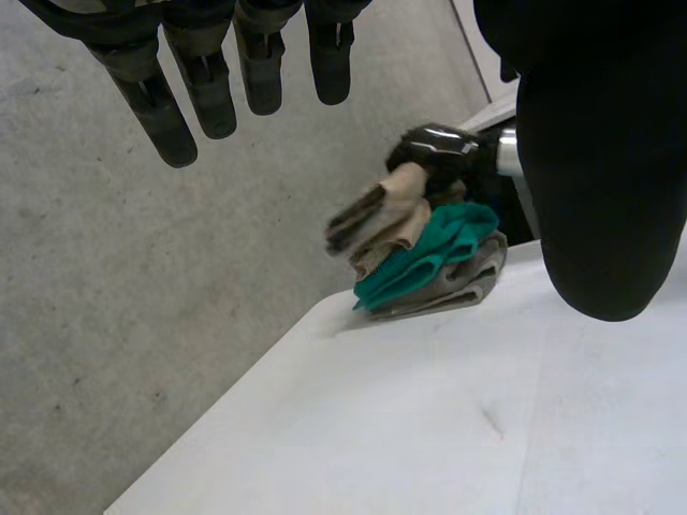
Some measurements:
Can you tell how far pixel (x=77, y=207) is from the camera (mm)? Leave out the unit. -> 634
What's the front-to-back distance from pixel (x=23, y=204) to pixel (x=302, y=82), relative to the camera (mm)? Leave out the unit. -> 567
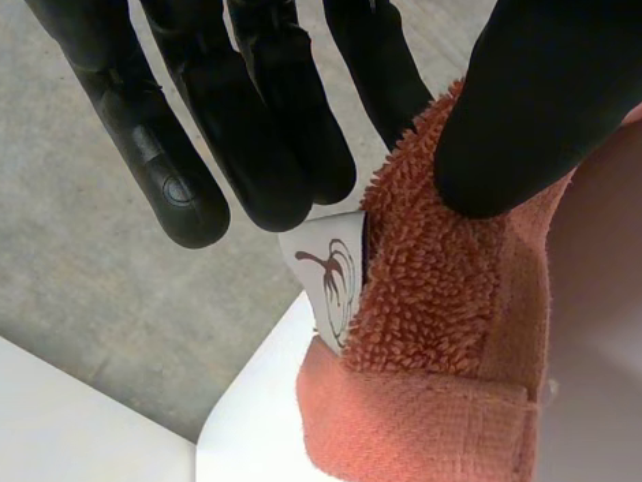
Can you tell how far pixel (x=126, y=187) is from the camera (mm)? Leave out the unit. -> 590
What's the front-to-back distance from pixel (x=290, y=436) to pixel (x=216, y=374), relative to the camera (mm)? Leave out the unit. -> 207
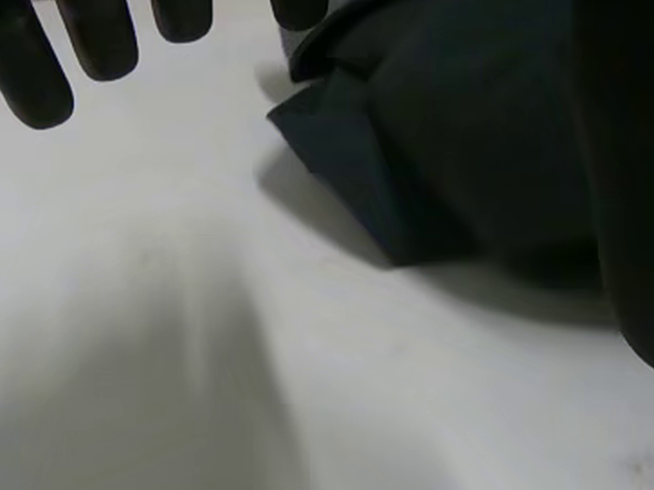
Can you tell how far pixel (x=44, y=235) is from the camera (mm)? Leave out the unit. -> 294
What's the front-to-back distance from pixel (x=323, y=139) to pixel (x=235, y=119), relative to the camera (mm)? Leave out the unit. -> 94
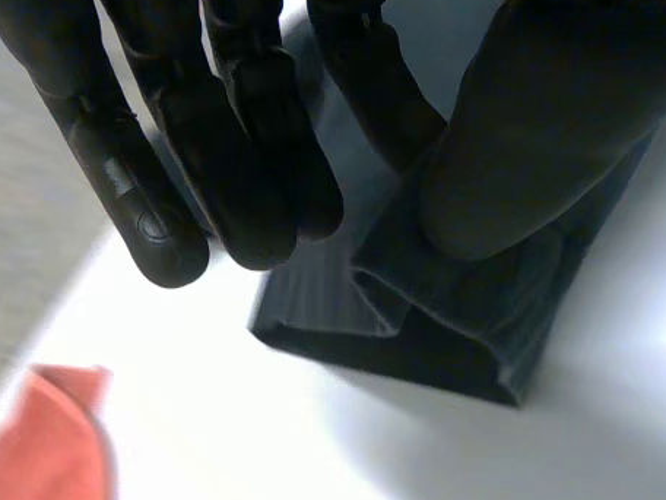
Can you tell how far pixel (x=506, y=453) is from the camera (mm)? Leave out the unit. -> 215
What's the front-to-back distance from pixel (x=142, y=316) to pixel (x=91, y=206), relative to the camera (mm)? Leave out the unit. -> 223
